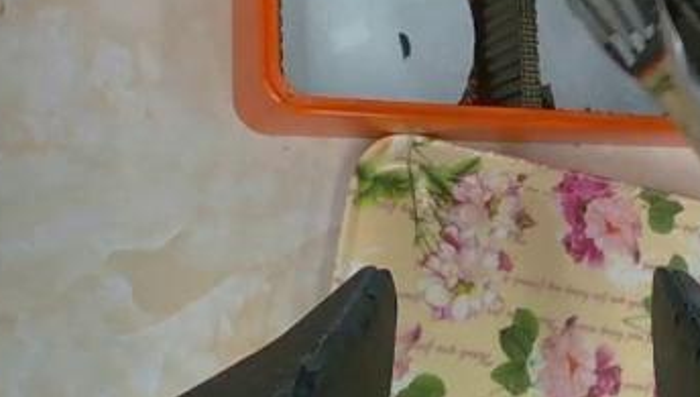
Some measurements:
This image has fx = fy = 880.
depth reading for the point at (x=418, y=241) (meters)	0.37
the point at (x=167, y=389) camera depth (meters)	0.34
the point at (x=546, y=206) distance to camera (meters)	0.39
range to the point at (x=591, y=23) (meters)	0.34
lens-to-point at (x=19, y=3) distance (meters)	0.34
depth to the point at (x=98, y=206) (meters)	0.34
straight-line distance the point at (x=418, y=241) to the point at (x=98, y=206) (meters)	0.12
the point at (x=546, y=206) distance from the point at (x=167, y=389) (meters)	0.17
